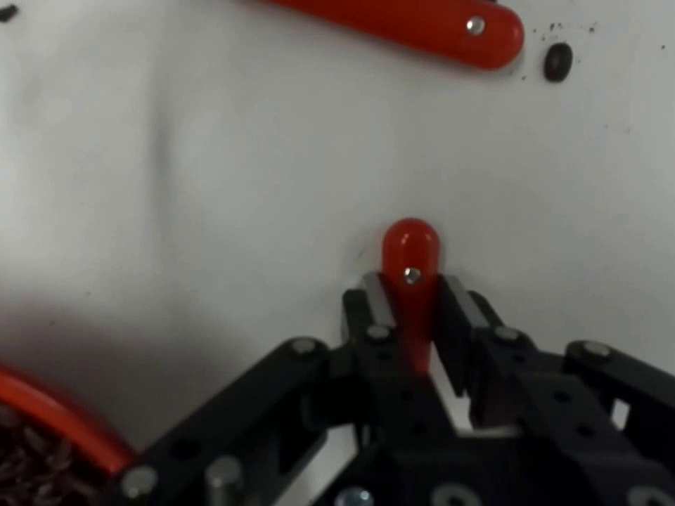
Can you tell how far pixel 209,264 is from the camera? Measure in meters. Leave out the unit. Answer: 0.160
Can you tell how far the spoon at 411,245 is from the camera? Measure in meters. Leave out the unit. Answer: 0.161
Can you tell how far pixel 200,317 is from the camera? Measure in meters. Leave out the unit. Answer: 0.164
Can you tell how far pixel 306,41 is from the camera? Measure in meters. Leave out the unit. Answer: 0.150
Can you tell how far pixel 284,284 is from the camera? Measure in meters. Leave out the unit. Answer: 0.166
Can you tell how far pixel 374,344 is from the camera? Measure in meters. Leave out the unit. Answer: 0.124
